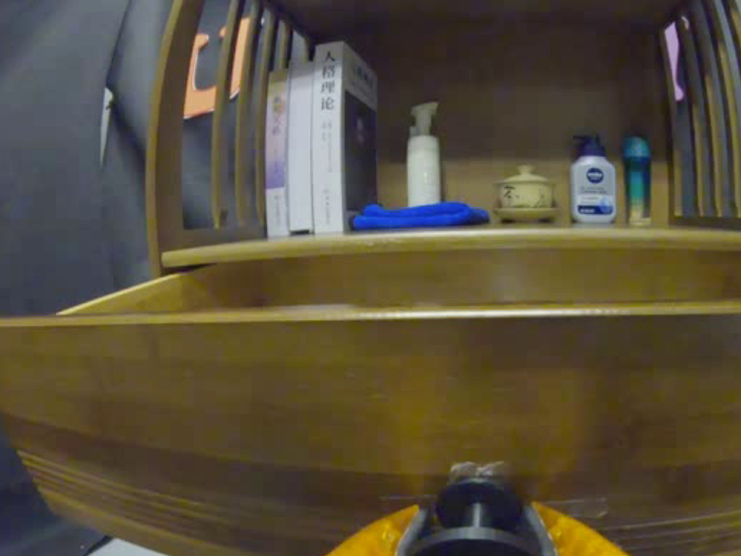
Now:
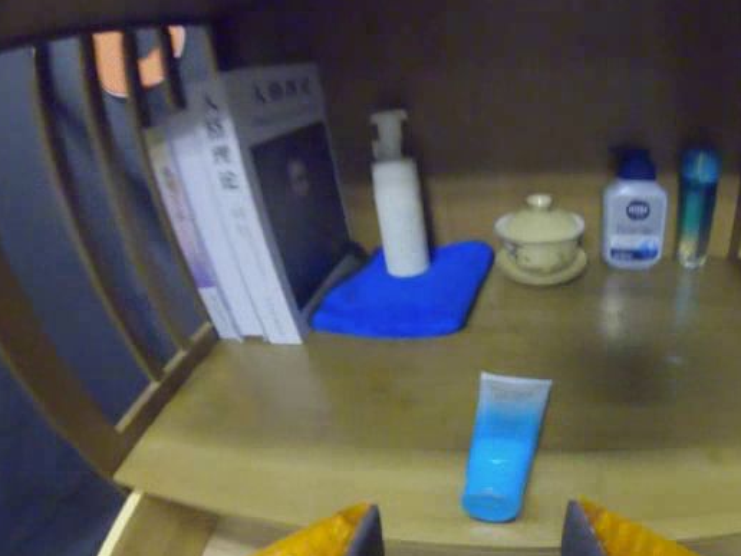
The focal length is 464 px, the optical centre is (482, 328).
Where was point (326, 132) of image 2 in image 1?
[376, 119]
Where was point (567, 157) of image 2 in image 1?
[543, 148]
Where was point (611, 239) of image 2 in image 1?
[577, 198]
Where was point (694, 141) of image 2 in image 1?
[630, 132]
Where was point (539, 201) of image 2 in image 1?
[524, 168]
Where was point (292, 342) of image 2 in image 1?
[334, 230]
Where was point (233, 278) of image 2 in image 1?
[302, 179]
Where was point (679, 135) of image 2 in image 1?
[620, 129]
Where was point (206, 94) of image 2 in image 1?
[328, 51]
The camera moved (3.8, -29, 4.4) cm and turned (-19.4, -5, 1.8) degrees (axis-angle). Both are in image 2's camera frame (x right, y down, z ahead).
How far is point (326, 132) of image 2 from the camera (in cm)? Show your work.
In image 1: (376, 119)
Lens distortion: too large to triangulate
Estimated depth ≈ 41.5 cm
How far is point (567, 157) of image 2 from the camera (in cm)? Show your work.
In image 1: (543, 148)
Lens distortion: too large to triangulate
Estimated depth ≈ 41.9 cm
